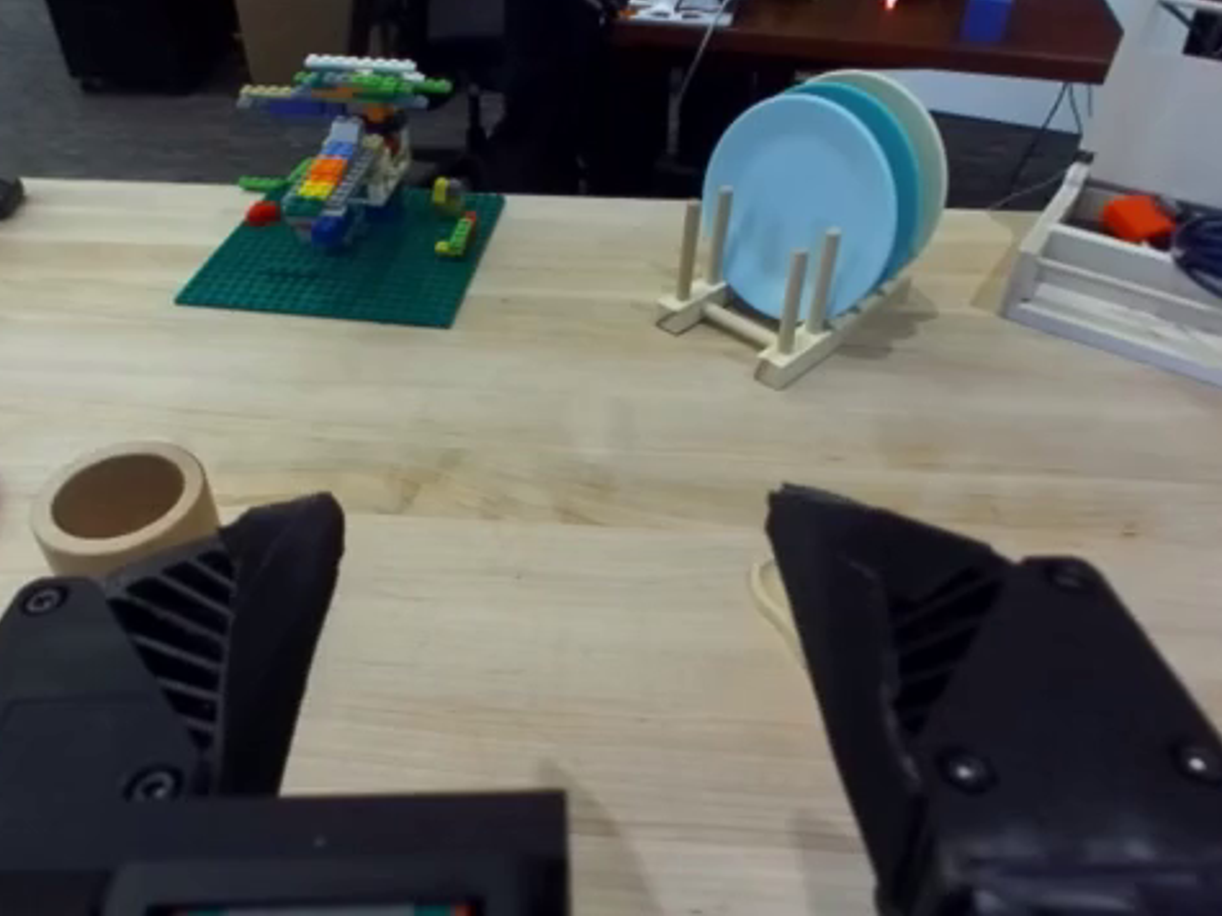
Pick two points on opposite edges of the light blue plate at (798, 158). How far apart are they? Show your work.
Real size ~ 10.7 cm
Edge pixels: (795, 95), (805, 311)
Apparent size = sqrt((805 - 795)**2 + (311 - 95)**2) = 216 px
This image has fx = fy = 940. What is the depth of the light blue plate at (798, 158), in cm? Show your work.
Distance from the camera = focal length * real size / apparent size = 940 * 10.7 / 216 = 46.6 cm
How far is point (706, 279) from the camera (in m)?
0.531
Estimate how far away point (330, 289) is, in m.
0.543
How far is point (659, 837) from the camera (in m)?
0.297
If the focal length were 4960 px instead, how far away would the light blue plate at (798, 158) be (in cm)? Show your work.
Distance from the camera = focal length * real size / apparent size = 4960 * 10.7 / 216 = 245.7 cm
